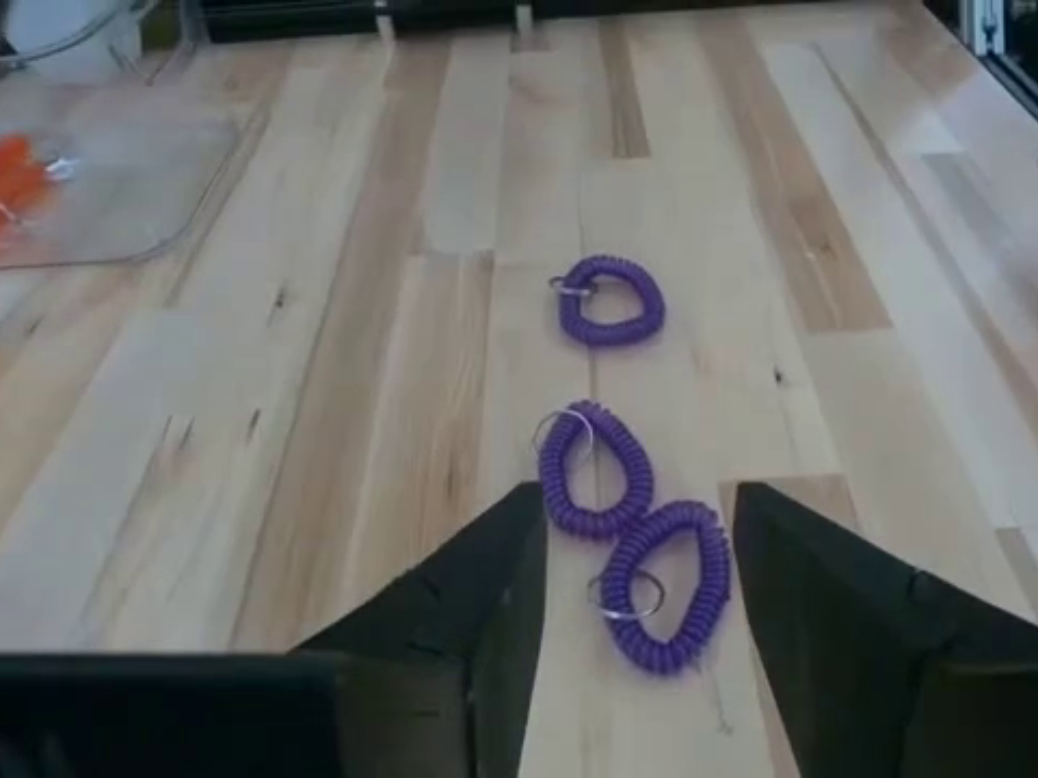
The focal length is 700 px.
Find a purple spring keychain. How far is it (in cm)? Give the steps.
Pixel: (604, 266)
Opposite edges: (560, 313), (658, 288)
Apparent span = √((658 - 560)² + (313 - 288)²) = 101 px
Real span ≈ 4.6 cm
Distance = focal length · real span / apparent span = 700 · 4.6 / 101 = 31.9 cm
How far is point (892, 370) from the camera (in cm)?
28.6
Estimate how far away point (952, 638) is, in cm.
6.1
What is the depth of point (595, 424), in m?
0.267
